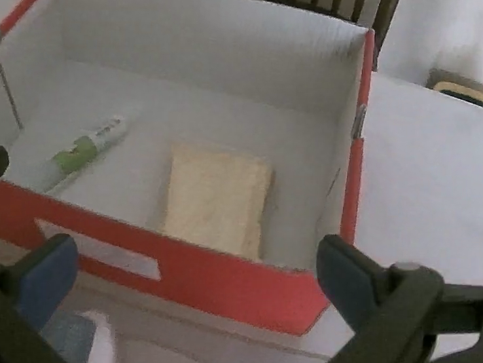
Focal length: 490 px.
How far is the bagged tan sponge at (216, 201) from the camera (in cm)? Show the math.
Actual size ≈ 7.0 cm
Edges: (168, 194), (263, 208)
Size in the image = √((263 - 168)² + (208 - 194)²) = 96 px
Distance = focal length · actual size / size in the image = 490 · 7.0 / 96 = 35.7 cm
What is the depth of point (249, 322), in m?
0.31
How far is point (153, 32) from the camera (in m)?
0.42
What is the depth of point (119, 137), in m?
0.42
